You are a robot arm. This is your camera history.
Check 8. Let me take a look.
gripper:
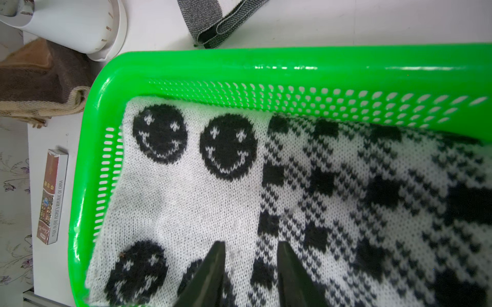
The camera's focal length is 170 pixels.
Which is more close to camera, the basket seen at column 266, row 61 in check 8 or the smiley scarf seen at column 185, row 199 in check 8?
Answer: The basket is closer to the camera.
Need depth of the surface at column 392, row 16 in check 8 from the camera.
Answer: Somewhere near 16.5 cm.
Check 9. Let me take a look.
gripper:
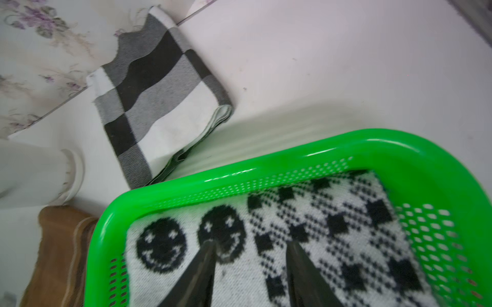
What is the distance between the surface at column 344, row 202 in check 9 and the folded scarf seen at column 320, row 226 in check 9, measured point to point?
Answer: It comes to 3.2 cm.
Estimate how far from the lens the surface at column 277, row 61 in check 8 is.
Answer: It's roughly 11.4 cm from the lens.
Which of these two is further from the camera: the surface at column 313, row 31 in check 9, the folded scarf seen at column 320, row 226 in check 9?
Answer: The surface at column 313, row 31 in check 9.
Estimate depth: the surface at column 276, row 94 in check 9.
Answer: Depth: 27.7 cm.
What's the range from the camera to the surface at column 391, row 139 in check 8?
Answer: 11.7 cm, roughly.
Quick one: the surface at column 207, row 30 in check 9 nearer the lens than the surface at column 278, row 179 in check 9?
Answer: no
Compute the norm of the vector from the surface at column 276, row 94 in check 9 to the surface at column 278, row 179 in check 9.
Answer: Looks like 14.8 cm.
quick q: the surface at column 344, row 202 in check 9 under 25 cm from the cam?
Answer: yes
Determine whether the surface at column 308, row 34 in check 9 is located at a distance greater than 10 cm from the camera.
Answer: yes
